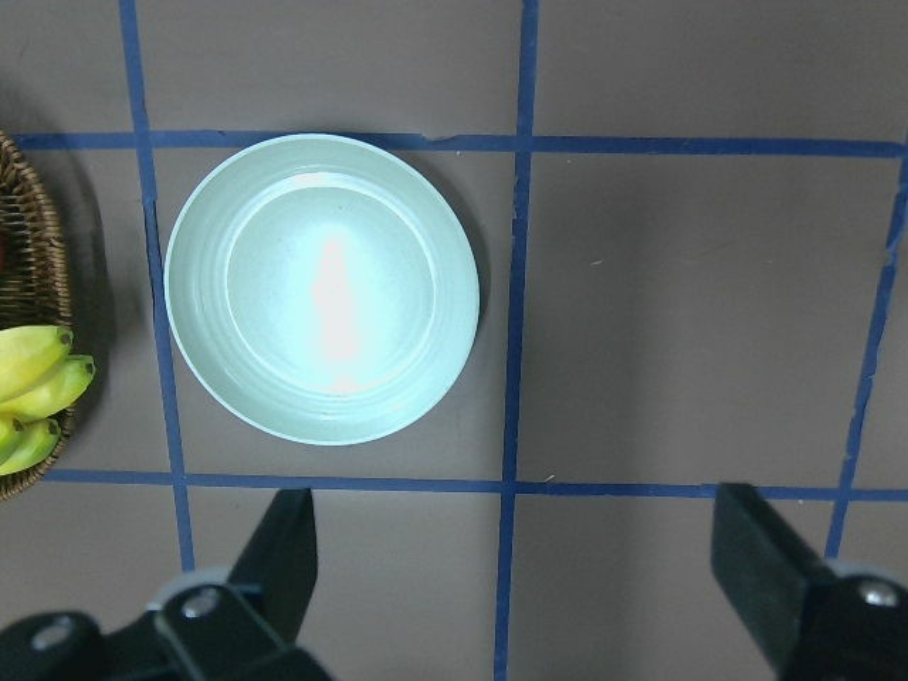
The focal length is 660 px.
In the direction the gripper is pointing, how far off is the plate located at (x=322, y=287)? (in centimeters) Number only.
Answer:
28.0
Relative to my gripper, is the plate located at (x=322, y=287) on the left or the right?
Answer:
left
